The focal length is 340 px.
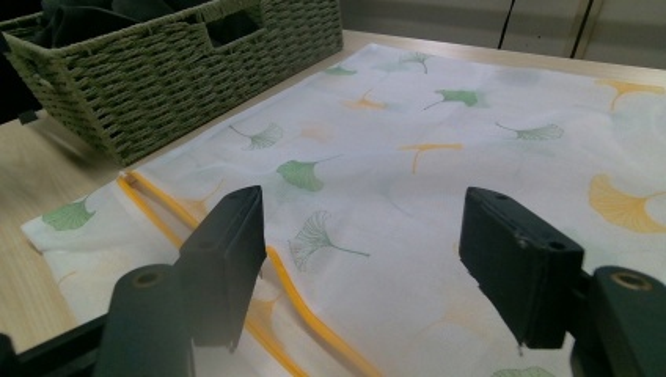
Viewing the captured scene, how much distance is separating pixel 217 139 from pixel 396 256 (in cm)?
25.3

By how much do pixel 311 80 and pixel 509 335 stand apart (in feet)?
1.277

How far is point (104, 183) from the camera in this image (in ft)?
1.128

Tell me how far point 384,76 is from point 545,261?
42.8cm

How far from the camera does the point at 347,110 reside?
0.396m

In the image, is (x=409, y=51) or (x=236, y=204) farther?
(x=409, y=51)

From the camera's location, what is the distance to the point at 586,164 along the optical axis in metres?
0.273

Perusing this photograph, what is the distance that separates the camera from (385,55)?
1.674 feet

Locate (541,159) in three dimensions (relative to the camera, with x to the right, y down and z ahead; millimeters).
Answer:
(174, -24, 284)

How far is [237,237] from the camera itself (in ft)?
0.252

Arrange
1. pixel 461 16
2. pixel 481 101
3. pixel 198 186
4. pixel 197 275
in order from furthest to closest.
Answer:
pixel 461 16 > pixel 481 101 > pixel 198 186 > pixel 197 275

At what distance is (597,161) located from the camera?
0.274 m

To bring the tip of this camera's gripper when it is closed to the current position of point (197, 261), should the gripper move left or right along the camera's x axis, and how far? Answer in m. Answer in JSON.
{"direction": "left", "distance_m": 0.036}

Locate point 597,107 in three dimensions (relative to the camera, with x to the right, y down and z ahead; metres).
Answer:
(0.263, -0.080, 0.336)

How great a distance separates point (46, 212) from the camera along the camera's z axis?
1.041 ft

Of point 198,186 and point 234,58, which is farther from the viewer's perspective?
point 234,58

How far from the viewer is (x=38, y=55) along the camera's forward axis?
0.312 metres

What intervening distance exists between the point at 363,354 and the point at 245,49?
37.7 centimetres

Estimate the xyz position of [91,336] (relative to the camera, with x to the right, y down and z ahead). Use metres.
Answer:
(-0.042, 0.026, 0.059)

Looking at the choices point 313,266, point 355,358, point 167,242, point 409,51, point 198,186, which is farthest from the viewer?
point 409,51

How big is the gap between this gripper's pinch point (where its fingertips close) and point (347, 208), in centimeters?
15.6

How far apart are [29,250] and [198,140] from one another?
0.588 ft

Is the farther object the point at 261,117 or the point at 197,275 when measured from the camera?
the point at 261,117

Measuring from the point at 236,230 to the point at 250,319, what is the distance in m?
0.145

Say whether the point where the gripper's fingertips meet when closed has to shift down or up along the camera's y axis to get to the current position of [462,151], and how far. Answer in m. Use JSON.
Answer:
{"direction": "up", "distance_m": 0.039}

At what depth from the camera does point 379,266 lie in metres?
0.222

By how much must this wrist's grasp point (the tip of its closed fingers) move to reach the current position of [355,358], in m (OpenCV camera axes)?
(0.003, 0.083, 0.065)
